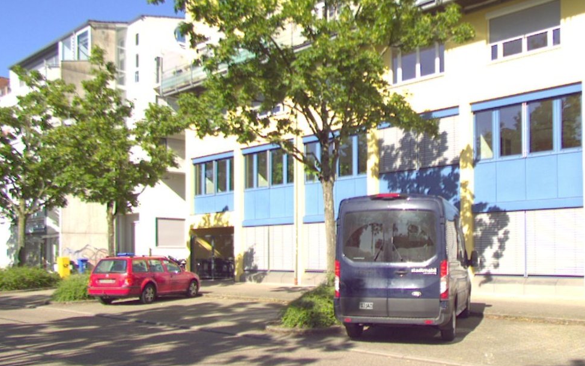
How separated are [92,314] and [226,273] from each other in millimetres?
11628

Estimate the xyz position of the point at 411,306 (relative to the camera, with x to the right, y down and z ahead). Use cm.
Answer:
(189, 190, 928)

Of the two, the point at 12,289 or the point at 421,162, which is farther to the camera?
the point at 12,289

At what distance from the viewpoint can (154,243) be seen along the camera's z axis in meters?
44.2

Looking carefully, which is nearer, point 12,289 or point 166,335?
point 166,335

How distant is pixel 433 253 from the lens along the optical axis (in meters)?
9.39

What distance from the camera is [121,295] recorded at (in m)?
17.9

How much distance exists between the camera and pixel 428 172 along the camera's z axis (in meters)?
20.4

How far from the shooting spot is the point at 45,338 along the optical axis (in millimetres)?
11818

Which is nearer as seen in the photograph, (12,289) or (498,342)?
(498,342)

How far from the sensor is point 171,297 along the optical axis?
65.4 ft

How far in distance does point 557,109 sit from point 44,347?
576 inches

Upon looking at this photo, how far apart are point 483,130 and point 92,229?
102 ft

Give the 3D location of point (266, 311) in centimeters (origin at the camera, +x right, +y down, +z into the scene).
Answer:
(-69, 342, 1635)

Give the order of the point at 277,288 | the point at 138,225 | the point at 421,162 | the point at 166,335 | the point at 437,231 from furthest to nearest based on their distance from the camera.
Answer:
the point at 138,225 > the point at 277,288 > the point at 421,162 > the point at 166,335 > the point at 437,231

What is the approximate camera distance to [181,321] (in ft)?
47.6

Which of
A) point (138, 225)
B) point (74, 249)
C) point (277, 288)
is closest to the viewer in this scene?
point (277, 288)

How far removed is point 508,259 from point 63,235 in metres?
32.5

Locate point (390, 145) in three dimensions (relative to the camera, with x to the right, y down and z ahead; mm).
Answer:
(3580, -1327, 21691)

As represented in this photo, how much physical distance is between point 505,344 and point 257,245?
17.9m

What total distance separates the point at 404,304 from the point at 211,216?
20611 mm

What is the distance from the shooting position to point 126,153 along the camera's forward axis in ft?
70.5

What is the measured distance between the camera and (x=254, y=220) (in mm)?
27201
